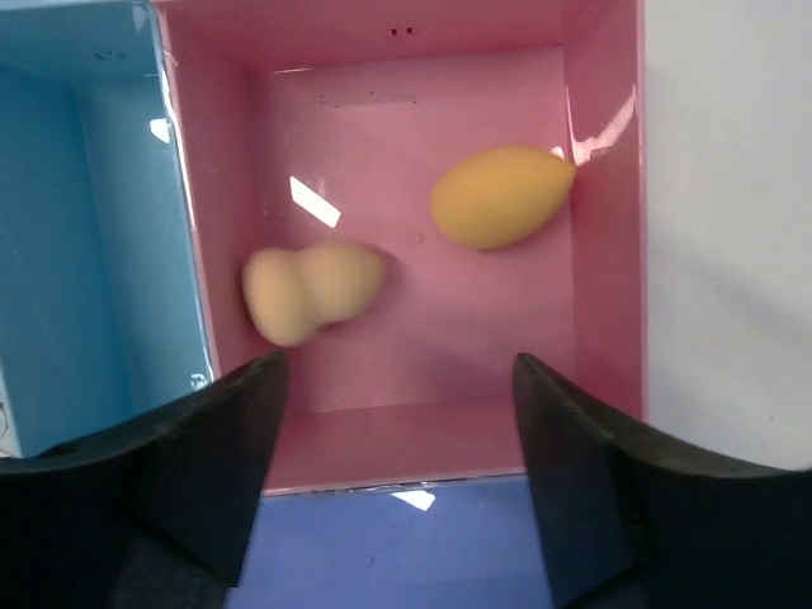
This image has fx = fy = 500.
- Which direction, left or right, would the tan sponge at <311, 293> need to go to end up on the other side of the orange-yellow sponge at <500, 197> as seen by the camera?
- right
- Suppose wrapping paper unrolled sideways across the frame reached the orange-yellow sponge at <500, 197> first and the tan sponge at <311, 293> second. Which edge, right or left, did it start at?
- right
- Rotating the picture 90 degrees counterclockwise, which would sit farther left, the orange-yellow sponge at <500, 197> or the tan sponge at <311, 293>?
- the orange-yellow sponge
